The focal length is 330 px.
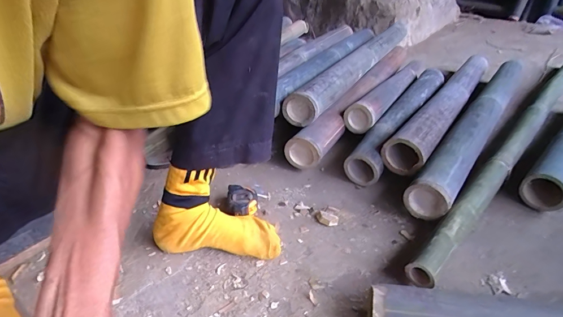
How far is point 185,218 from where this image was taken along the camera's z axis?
1.704 ft

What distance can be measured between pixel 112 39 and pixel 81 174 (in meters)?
0.122

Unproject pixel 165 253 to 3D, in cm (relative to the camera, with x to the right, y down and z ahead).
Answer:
(-19.5, 16.0, 56.3)

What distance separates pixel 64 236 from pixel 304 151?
0.513 meters

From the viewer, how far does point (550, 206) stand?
1.830ft

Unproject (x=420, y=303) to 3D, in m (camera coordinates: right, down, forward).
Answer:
(0.169, 0.176, 0.406)

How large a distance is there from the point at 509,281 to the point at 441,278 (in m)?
0.103

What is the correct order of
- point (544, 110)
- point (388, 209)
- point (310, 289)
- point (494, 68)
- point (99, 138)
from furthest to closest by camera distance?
point (494, 68) > point (544, 110) > point (388, 209) > point (310, 289) > point (99, 138)

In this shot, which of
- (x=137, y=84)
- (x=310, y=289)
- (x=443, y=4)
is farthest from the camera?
(x=443, y=4)

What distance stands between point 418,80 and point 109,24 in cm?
99.2

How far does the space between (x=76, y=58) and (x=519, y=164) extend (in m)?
0.844

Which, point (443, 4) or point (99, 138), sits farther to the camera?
point (443, 4)

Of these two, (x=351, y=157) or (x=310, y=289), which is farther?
(x=351, y=157)

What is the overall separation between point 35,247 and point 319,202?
0.502 m

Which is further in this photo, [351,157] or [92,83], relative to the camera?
[351,157]

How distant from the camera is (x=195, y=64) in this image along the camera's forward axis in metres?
0.263

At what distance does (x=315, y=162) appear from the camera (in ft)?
2.377

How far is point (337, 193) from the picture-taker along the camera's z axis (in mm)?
691

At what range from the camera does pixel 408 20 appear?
165.7cm

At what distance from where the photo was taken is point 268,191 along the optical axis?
2.311ft

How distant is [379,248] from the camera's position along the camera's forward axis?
0.562 metres

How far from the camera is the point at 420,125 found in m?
0.676

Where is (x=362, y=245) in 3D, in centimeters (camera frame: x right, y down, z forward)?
(13.7, 14.8, 56.8)
